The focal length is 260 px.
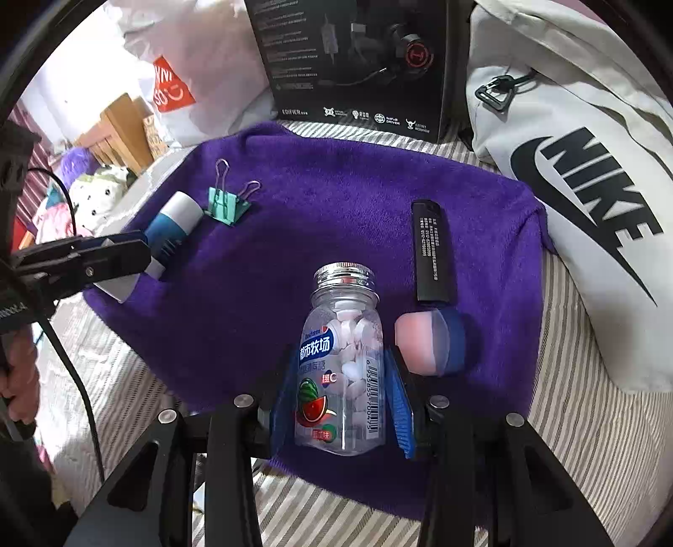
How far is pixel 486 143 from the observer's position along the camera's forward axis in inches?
6.91

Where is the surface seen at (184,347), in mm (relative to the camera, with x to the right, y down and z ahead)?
(-112, 44, 156)

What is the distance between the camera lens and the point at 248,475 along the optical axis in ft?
0.168

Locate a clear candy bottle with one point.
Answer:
[343,370]

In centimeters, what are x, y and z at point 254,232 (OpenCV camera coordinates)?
(-6.9, -4.2, 19.3)

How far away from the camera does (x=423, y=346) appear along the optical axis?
120 mm

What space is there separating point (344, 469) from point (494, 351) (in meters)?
0.098

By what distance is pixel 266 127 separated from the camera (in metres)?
0.215

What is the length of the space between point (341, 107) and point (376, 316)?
0.253 metres

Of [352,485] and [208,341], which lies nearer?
[352,485]

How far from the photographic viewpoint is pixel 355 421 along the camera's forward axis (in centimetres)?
7.8

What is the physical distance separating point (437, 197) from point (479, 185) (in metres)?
0.033

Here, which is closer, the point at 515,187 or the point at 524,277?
the point at 524,277

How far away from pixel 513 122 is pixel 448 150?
0.302 feet

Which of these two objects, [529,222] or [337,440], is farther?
[529,222]

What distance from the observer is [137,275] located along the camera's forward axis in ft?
0.392

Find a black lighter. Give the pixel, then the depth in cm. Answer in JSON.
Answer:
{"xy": [433, 252], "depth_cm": 15.2}

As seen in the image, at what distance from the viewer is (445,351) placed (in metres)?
0.116

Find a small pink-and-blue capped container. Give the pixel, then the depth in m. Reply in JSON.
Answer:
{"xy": [428, 341], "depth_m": 0.120}

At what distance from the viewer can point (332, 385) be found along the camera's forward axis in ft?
0.288
